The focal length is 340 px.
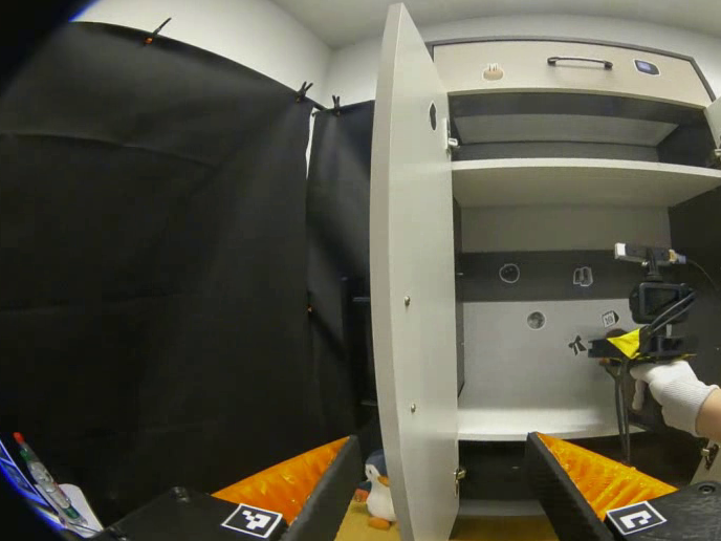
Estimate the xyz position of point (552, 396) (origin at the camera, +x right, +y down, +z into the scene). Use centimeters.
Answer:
(41.5, 32.4, 60.6)

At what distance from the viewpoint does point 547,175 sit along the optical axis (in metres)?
0.445

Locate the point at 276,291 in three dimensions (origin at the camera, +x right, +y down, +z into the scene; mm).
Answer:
(-235, 63, 904)

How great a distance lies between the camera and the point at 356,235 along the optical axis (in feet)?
3.456

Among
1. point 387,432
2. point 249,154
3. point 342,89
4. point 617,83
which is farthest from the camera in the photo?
point 342,89

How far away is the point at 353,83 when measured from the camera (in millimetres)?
1147

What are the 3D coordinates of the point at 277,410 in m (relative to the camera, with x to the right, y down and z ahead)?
(-0.258, 0.432, 0.856)

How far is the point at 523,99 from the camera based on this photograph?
0.454 m

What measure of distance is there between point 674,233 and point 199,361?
3.713 feet

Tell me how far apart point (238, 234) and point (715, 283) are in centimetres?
105.4

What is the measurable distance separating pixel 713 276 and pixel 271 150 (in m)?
1.108

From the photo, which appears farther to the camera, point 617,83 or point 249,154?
point 249,154

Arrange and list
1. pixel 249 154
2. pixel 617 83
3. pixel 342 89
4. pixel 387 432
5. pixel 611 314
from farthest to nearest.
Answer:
pixel 342 89 > pixel 249 154 > pixel 611 314 > pixel 617 83 > pixel 387 432

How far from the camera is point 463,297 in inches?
27.45

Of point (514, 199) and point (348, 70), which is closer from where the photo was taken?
point (514, 199)

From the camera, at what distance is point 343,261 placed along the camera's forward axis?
41.81 inches

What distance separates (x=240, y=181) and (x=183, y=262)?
273mm

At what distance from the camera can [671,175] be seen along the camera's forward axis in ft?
1.111

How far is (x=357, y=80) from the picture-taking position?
45.03 inches

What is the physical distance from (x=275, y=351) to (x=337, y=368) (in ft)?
0.876

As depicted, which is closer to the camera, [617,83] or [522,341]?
[617,83]

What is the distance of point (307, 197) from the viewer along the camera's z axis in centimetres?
100.5

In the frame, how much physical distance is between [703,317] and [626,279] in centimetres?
20.8
